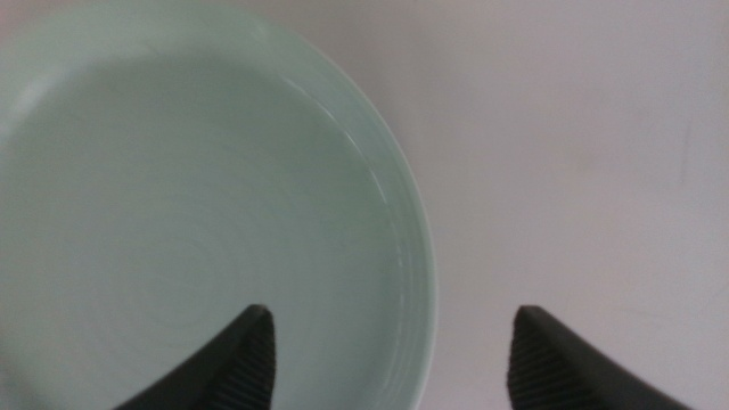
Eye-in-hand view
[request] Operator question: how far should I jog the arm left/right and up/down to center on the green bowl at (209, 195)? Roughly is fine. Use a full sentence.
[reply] To line the gripper up with the green bowl, it should move 6 cm left and 1 cm up.
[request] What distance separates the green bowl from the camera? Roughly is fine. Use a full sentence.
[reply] The distance from the camera to the green bowl is 18 cm.
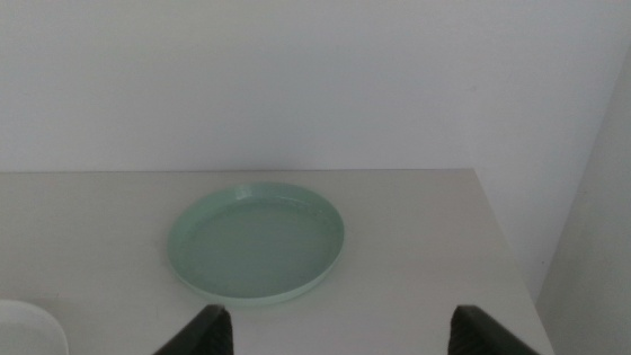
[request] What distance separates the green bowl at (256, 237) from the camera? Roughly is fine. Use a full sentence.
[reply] The distance from the camera to the green bowl is 55 cm.
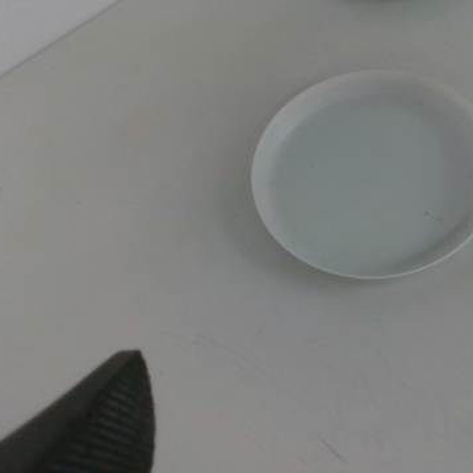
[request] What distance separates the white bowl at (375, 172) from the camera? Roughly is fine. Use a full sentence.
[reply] The distance from the camera to the white bowl is 48 cm.
